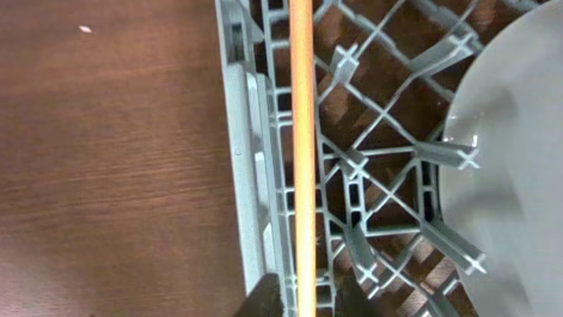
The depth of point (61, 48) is 11.6 inches.
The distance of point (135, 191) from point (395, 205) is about 7.5 inches.
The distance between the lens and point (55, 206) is 12.0 inches.
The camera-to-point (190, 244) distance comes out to 11.7 inches.
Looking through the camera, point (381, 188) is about 10.4 inches away.
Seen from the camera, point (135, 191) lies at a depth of 11.7 inches.
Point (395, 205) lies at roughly 10.6 inches from the camera.
